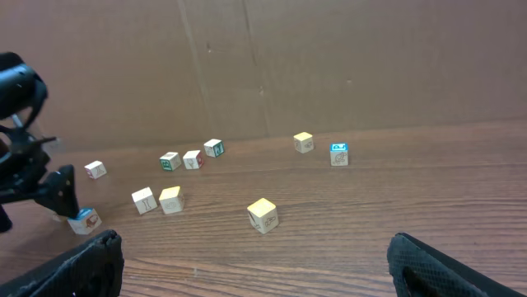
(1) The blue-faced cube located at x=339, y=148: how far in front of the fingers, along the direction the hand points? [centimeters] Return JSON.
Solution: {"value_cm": 35.6}
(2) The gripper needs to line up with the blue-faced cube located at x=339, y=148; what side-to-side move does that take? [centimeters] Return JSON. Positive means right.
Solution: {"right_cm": 13.5}
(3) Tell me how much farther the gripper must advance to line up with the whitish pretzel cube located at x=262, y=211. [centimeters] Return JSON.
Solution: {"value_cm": 21.5}
